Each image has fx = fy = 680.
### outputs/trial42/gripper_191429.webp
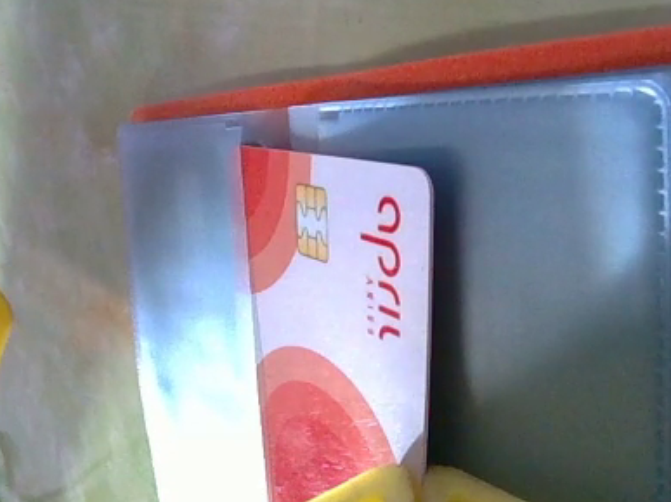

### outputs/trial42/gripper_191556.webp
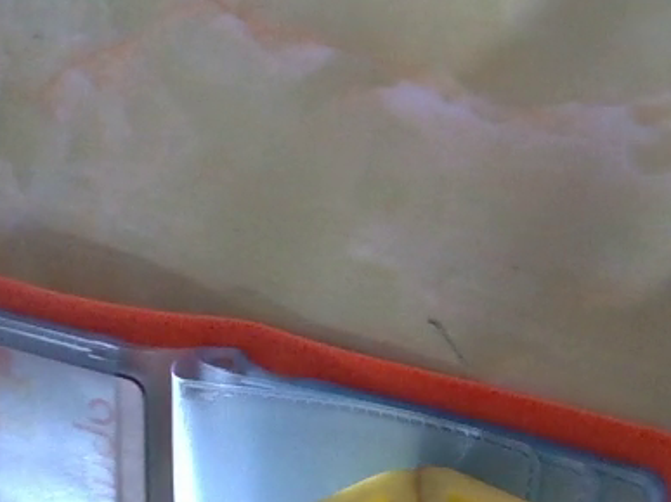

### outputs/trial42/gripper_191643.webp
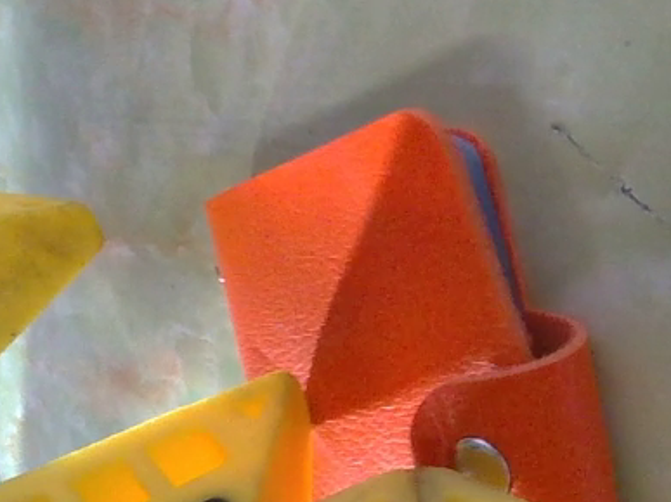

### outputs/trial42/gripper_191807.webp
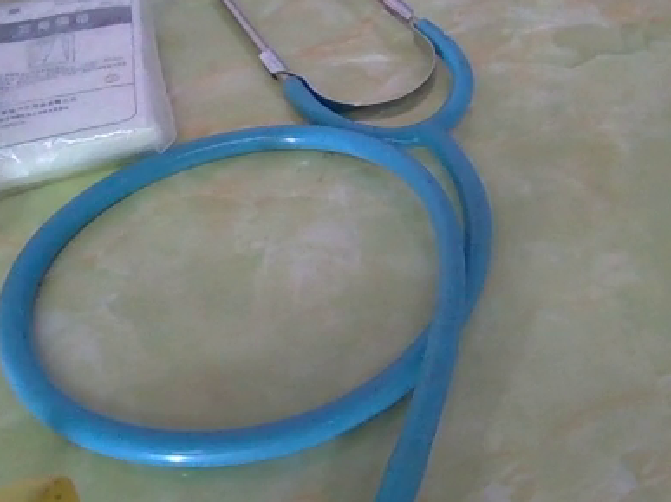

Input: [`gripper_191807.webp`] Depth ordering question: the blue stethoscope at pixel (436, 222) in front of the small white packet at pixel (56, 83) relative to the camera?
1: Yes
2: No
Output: 1
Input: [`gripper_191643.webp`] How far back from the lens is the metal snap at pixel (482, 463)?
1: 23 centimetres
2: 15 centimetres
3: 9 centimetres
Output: 3
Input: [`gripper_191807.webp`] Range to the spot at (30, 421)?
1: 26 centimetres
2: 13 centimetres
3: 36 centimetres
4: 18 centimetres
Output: 4
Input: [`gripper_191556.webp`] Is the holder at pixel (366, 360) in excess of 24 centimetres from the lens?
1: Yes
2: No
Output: 2
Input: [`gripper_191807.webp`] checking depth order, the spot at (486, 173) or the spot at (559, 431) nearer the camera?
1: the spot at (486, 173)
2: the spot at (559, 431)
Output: 2
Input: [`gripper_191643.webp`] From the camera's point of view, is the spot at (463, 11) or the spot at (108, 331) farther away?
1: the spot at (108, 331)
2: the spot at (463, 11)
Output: 1
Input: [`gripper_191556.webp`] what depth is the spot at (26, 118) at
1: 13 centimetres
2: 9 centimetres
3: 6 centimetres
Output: 1
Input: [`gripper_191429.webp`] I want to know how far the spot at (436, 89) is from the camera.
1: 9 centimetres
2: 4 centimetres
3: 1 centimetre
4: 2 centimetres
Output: 1
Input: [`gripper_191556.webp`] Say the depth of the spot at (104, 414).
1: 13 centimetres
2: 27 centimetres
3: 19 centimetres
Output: 1
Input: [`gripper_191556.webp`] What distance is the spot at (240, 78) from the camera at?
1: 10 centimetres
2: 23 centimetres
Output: 1
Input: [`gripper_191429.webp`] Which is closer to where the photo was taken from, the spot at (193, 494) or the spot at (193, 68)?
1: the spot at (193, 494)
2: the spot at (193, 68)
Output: 2
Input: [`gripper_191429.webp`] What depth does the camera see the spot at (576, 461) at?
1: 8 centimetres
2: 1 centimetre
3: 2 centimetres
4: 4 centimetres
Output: 1
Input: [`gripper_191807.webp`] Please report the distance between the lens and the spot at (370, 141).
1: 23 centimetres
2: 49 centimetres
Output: 1
